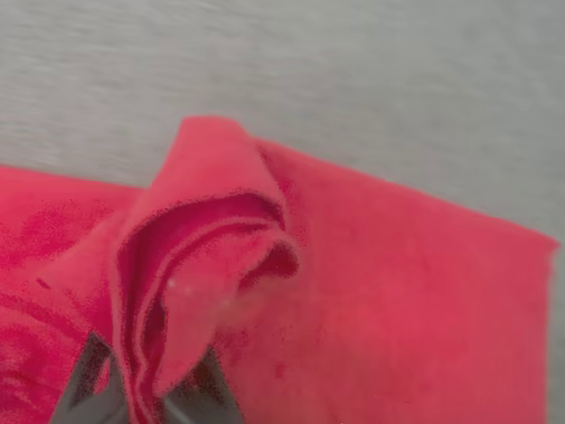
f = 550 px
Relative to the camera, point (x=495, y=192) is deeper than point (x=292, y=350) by thirty-seven millimetres.
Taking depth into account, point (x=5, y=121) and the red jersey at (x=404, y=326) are one hundred fifty-two millimetres apart.
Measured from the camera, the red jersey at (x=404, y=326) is one hundred seventy-nine millimetres away.
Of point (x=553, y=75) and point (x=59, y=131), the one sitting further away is point (x=553, y=75).
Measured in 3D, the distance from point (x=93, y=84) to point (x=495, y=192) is one hundred forty-four millimetres.
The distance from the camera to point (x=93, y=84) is one hundred ninety-seven millimetres.
